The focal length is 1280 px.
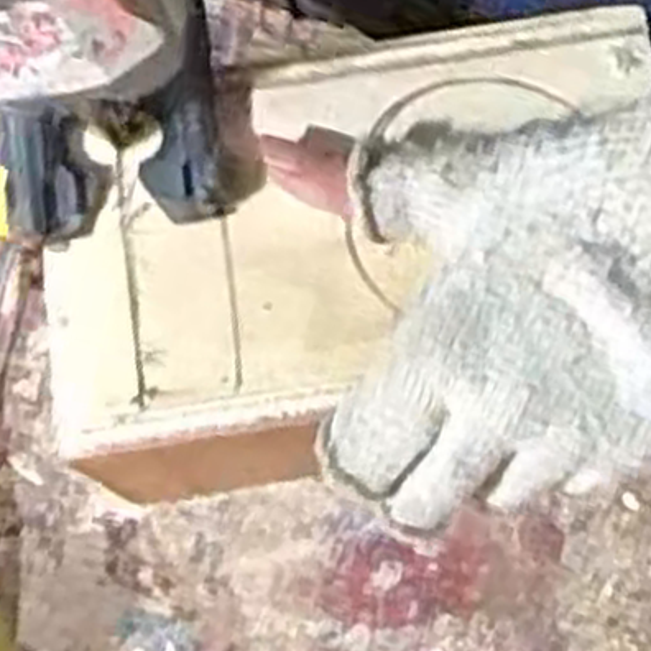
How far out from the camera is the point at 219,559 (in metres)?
0.450

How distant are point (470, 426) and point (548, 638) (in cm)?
11.8

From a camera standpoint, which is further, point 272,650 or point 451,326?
point 272,650

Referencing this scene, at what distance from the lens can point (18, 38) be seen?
30.3 centimetres

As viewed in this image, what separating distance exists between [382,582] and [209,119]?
0.168 metres

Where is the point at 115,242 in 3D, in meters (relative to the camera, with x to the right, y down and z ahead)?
(-0.063, -0.025, 0.395)

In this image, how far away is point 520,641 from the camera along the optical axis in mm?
429

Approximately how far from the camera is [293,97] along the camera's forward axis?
0.399 metres

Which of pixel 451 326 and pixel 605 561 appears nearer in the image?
pixel 451 326

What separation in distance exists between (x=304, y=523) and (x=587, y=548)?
98 mm

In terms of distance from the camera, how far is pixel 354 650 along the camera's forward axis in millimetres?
435

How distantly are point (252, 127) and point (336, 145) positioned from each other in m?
0.027

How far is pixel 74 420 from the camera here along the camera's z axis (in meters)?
0.382

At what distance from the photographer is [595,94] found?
1.291 feet

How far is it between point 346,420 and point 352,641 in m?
0.110

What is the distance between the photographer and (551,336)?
0.336 m

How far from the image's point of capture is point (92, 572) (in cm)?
45.3

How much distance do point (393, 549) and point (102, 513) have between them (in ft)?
0.338

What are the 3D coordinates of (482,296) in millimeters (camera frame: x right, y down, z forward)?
(42, -8, 339)

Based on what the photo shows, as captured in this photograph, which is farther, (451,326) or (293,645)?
(293,645)

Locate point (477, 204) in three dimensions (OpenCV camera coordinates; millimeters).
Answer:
(43, -34, 354)
